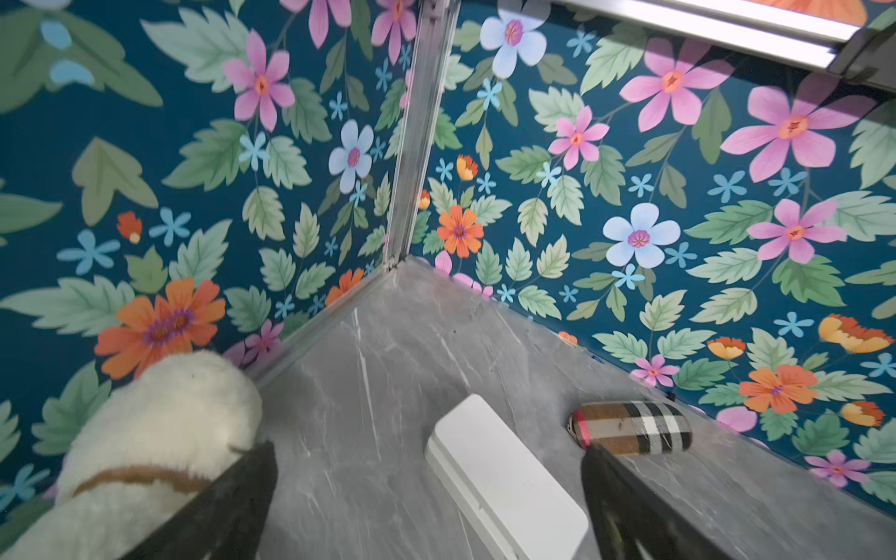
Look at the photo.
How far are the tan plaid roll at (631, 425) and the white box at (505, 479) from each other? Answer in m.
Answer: 0.193 m
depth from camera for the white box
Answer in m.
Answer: 0.277 m
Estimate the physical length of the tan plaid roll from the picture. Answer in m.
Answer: 0.157 m
